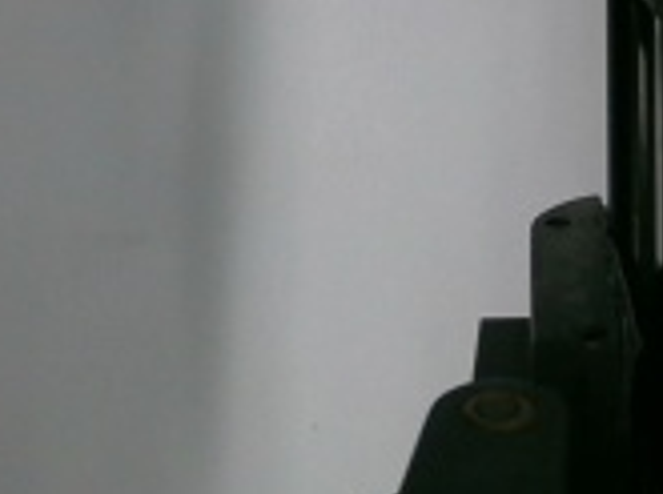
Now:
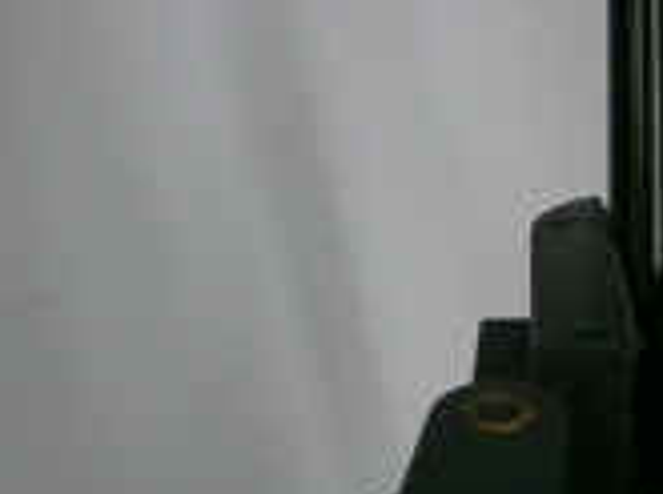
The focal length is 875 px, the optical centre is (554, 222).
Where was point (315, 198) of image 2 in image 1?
[410, 209]
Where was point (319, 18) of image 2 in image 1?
[461, 38]
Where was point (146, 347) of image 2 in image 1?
[225, 308]
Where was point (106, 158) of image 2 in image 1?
[237, 116]
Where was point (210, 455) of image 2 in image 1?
[254, 426]
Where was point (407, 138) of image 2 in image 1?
[504, 176]
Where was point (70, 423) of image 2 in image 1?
[137, 363]
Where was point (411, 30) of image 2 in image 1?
[536, 74]
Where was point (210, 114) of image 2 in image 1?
[341, 101]
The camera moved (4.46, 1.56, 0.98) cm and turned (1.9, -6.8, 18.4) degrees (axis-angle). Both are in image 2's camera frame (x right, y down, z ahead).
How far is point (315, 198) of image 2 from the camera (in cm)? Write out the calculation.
Same point in image 1: (410, 209)
Lens distortion: small
With the camera's turn undone = (410, 209) rotated by (-1.9, 6.8, -18.4) degrees = (521, 267)
Shift in x = 521 - 315 = 206 px
Pixels from centre = 521 - 554 = -33 px
Depth = (focal length · move right - pixels from centre · move ahead) / shift = (875 · 4.46 - (-33) · 0.98) / 206 = (3902.5 - (-32.34)) / 206 = 3934.84 / 206 = 19.1 cm
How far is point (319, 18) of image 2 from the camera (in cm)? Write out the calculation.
Same point in image 1: (461, 38)
Lens distortion: small
With the camera's turn undone = (461, 38) rotated by (-1.9, 6.8, -18.4) degrees = (516, 91)
Shift in x = 516 - 319 = 197 px
Pixels from centre = 516 - 554 = -38 px
Depth = (focal length · move right - pixels from centre · move ahead) / shift = (875 · 4.46 - (-38) · 0.98) / 197 = (3902.5 - (-37.24)) / 197 = 3939.74 / 197 = 20.0 cm
